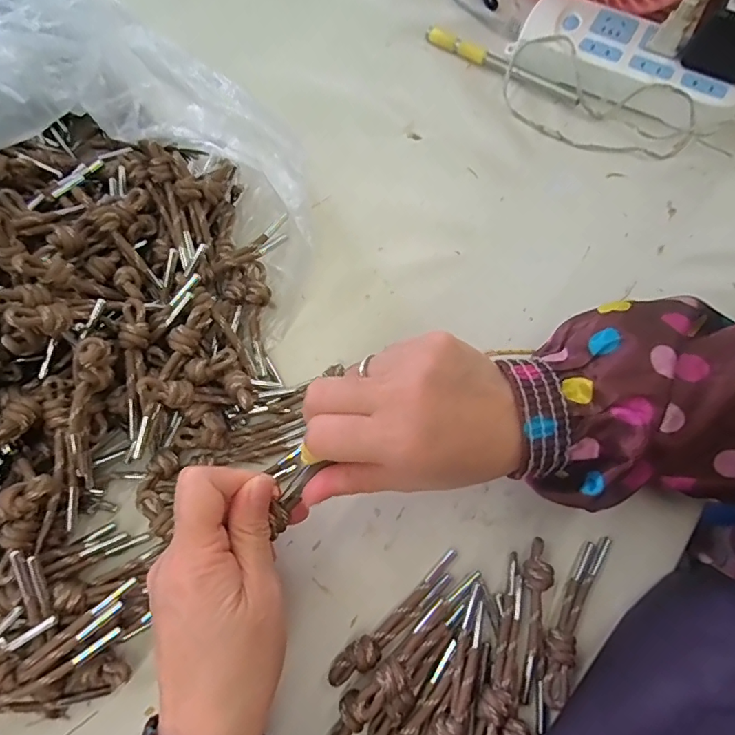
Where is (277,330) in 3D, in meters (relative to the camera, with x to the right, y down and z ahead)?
(-0.063, -0.026, 0.340)

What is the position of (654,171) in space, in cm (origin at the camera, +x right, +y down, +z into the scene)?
(22.6, -15.4, 38.6)

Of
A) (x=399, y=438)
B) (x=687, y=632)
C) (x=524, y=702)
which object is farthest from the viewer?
(x=524, y=702)

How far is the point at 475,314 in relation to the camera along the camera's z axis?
0.349 m

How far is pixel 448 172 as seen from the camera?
1.285 ft

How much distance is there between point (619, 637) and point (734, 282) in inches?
10.02

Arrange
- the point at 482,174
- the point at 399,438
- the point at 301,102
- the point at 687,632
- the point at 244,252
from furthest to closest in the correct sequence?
1. the point at 301,102
2. the point at 482,174
3. the point at 244,252
4. the point at 687,632
5. the point at 399,438

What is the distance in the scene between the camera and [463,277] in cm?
35.8

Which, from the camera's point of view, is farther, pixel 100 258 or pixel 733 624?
pixel 100 258

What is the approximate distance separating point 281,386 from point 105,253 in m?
0.139

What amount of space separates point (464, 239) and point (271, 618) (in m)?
0.281

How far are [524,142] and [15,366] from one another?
398 millimetres

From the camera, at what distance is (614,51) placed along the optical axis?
15.79 inches

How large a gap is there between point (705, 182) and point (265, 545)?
16.41 inches

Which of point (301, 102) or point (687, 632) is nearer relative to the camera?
point (687, 632)

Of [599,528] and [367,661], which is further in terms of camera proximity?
[599,528]

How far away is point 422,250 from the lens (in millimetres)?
365

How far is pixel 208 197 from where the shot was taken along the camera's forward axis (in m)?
0.336

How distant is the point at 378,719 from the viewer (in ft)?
0.825

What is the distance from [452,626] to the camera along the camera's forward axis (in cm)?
26.7

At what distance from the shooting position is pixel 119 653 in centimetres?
26.7

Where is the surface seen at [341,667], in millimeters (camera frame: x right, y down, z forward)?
(-14, 157, 257)

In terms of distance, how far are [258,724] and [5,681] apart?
139 mm
